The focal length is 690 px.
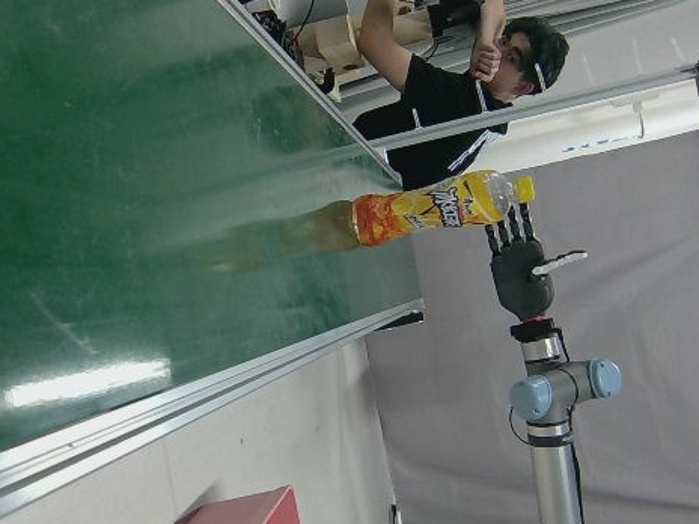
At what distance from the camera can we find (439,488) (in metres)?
1.752

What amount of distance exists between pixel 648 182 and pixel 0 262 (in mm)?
1660

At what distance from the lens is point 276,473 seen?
977 millimetres

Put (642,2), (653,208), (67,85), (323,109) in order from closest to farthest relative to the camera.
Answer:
(67,85) → (323,109) → (653,208) → (642,2)

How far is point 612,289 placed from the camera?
1.662m

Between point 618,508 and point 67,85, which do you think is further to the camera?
point 618,508

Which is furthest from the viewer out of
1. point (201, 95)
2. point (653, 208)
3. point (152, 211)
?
point (653, 208)

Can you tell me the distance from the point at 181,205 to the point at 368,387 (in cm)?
141.8

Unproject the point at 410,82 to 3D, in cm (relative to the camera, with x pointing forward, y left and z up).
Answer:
(196.7, -16.8, 50.0)

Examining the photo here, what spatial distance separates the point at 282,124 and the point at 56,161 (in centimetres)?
35.4

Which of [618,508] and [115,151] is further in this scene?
[618,508]

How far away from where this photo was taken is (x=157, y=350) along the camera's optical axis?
291 mm

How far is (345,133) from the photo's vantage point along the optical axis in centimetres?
89.7

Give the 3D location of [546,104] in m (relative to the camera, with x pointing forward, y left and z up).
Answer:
(1.702, -0.467, 0.374)

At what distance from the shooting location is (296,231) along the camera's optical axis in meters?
0.564

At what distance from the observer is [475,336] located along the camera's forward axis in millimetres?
1706

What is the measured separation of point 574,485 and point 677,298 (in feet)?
2.002

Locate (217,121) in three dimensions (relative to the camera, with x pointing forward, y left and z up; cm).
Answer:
(42.5, 8.1, 8.6)

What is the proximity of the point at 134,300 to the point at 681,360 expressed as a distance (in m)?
1.618

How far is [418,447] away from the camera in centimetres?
176.5

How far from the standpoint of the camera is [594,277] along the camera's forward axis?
166.9 cm

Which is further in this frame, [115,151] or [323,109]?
[323,109]

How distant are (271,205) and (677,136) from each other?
4.645ft
